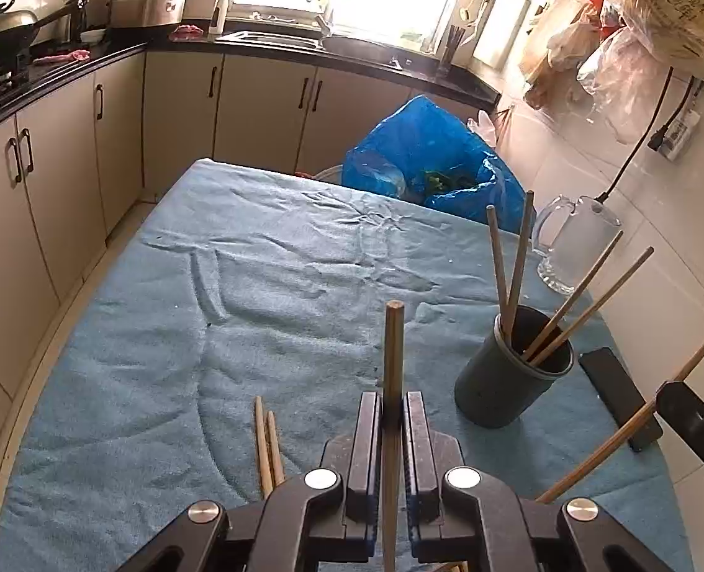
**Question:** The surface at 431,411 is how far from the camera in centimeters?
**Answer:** 34.2 cm

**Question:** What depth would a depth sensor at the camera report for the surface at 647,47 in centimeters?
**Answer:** 43.6 cm

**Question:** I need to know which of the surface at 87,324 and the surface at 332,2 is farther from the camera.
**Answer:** the surface at 332,2

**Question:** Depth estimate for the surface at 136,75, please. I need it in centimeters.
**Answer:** 116.3 cm

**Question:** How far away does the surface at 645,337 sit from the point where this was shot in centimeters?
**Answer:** 53.9 cm

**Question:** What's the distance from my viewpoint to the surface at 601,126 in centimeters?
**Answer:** 71.5 cm

